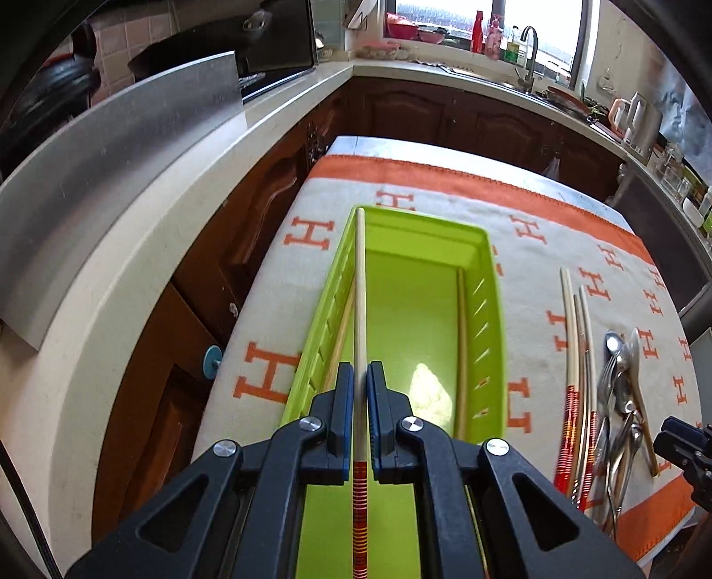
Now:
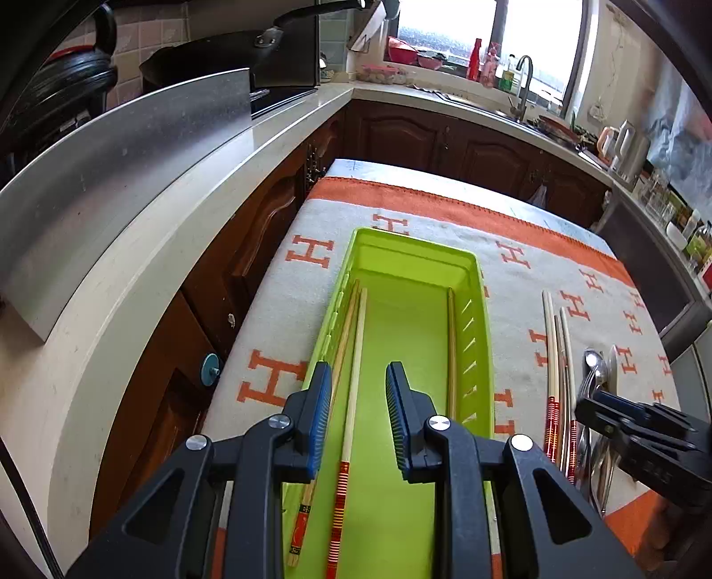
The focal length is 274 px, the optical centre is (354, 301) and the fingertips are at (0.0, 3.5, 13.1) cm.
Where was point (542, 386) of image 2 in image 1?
[561, 373]
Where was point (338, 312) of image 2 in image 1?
[336, 298]
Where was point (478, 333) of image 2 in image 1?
[491, 316]
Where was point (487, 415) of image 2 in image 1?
[499, 408]
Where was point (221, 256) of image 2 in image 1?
[216, 245]
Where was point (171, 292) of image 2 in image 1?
[159, 288]
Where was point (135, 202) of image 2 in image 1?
[119, 200]
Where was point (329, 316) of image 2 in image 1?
[326, 302]
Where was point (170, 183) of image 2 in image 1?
[157, 176]
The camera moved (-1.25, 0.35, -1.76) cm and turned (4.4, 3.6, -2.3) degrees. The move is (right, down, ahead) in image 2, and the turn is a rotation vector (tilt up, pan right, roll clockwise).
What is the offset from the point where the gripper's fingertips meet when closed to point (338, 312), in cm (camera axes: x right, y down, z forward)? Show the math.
In image 1: (336, 298)
Lens distortion: small
Without the rotation = (336, 298) rotated by (-4.4, -3.6, 2.3) degrees = (318, 318)
Parallax in x = 318 - 338 = -20 px
Pixels from centre = 318 - 354 = -36 px
Depth = (focal length * move right - pixels from centre * move ahead) / parallax = (274 * (-1.25) - (-36) * (-1.76)) / (-20) = (-342.5 - 63.36) / (-20) = -405.86 / (-20) = 20.3 cm
Right of the camera = (x - centre x) * depth / focal length = (338 - 354) * 20.3 / 274 = -1.2 cm
Down from the camera = (y - centre y) * depth / focal length = (312 - 301) * 20.3 / 274 = 0.8 cm
Offset = (right, down, depth) - fingertips = (-1.2, 0.8, 20.3) - (0.0, 3.5, 13.1) = (-1.2, -2.7, 7.2) cm
Between the fingers? no
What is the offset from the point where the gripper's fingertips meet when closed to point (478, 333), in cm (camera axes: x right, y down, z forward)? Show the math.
In image 1: (491, 316)
Lens distortion: too large to triangulate
Estimated depth ~ 19.1 cm
Right of the camera ~ 9.4 cm
Down from the camera ~ 2.4 cm
Offset = (right, down, depth) - fingertips = (9.4, 2.4, 19.1) - (0.0, 3.5, 13.1) = (9.4, -1.1, 6.0) cm
Between the fingers? no
